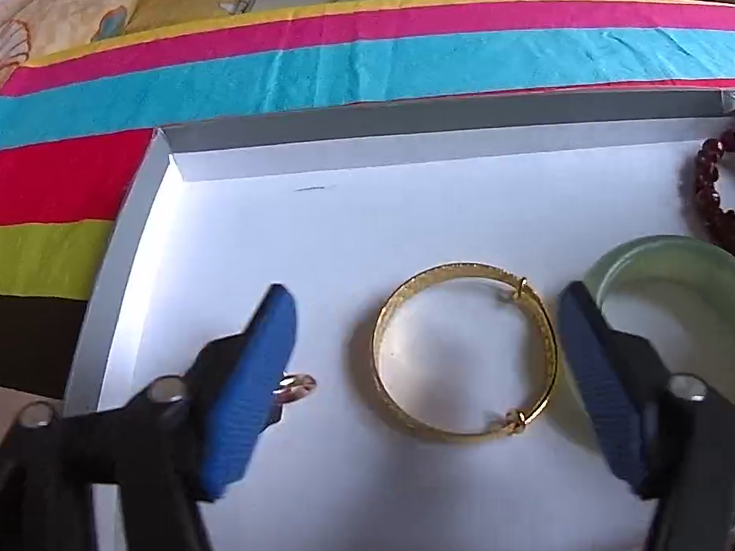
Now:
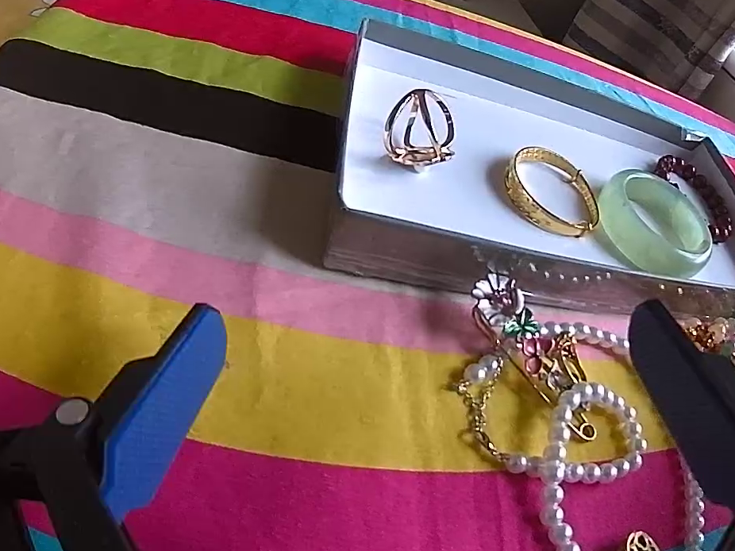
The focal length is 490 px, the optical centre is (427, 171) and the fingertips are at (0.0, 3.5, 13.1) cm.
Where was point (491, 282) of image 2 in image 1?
out of view
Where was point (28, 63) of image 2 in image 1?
out of view
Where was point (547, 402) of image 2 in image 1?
out of view
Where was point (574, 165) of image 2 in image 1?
[510, 269]
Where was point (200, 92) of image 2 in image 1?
[18, 309]
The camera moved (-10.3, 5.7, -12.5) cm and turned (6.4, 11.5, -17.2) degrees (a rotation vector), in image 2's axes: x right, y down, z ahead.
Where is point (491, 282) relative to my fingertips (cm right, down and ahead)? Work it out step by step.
Match in image 1: out of view, so can't triangulate
Estimated depth ≈ 17.8 cm
Right of the camera = (x − centre x) × depth ÷ focal length = (491 − 427) × 17.8 ÷ 490 = 2.3 cm
Down from the camera = (y − centre y) × depth ÷ focal length = (282 − 171) × 17.8 ÷ 490 = 4.0 cm
Offset = (right, down, depth) − fingertips = (2.3, 4.0, 17.8) − (0.0, 3.5, 13.1) = (2.3, 0.5, 4.7) cm
Would closing now pinch that exact spot? no
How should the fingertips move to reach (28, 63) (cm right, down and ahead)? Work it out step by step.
Match in image 1: out of view, so can't triangulate
Estimated depth ≈ 19.5 cm
Right of the camera ≈ -21.7 cm
Down from the camera ≈ -5.8 cm
Offset = (right, down, depth) − fingertips = (-21.7, -5.8, 19.5) − (0.0, 3.5, 13.1) = (-21.7, -9.3, 6.4) cm
Would closing now pinch that exact spot? no
